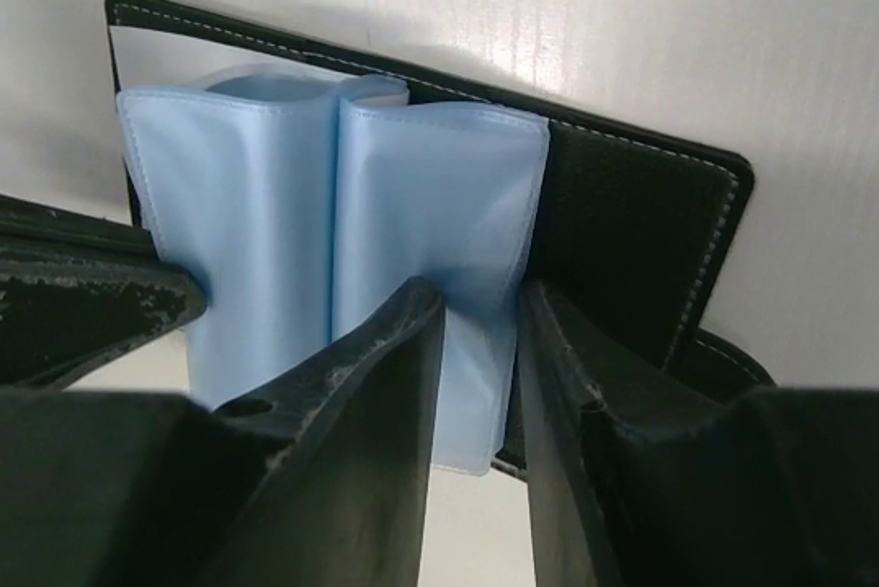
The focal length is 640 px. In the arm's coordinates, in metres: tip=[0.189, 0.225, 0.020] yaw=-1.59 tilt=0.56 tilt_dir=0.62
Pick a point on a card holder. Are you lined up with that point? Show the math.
Card holder: at (641, 206)
Where the gripper would land: (478, 291)
Offset right in the picture ~ 0.034 m
Offset up in the picture ~ 0.023 m
Picture right, in the arm's axes = (cos(yaw), sin(yaw)) = (cos(-1.59), sin(-1.59)) = (-0.019, -1.000)
Picture up, in the arm's axes = (-sin(yaw), cos(yaw)) = (1.000, -0.019)
Move = offset right * picture right + offset up * picture up = 0.034 * (-0.019, -1.000) + 0.023 * (1.000, -0.019) = (0.022, -0.034) m
New position = tip + move = (0.189, 0.225) + (0.022, -0.034) = (0.211, 0.191) m
Length of the move = sqrt(0.022**2 + (-0.034)**2) = 0.040 m
Lined up (within 0.02 m)? 0.040 >= 0.02, so no
